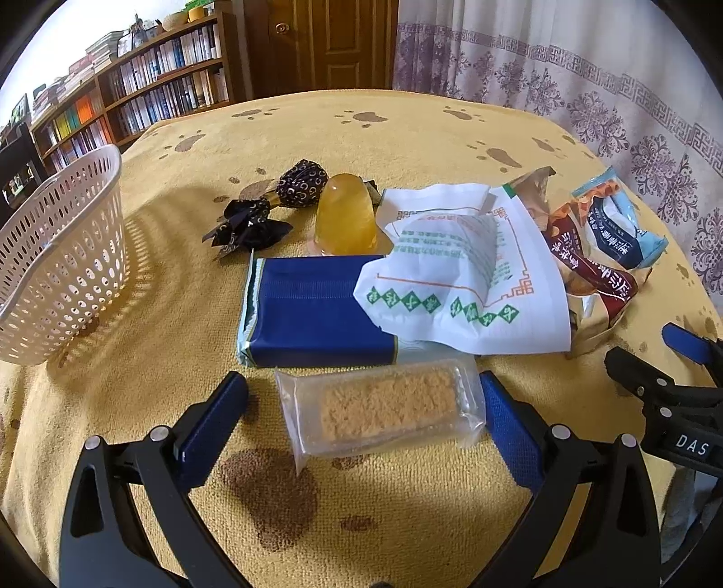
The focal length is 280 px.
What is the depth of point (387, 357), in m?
0.111
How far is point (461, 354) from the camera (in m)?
0.108
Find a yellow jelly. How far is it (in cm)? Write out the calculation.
Location: (345, 229)
Edge pixels: (316, 214), (373, 214)
Size in pixels = 373 − 316 = 57 px
Actual size ≈ 2.9 cm
Distance from the camera = focal length × actual size ÷ size in pixels = 280 × 2.9 ÷ 57 = 14.2 cm
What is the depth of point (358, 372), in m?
0.105
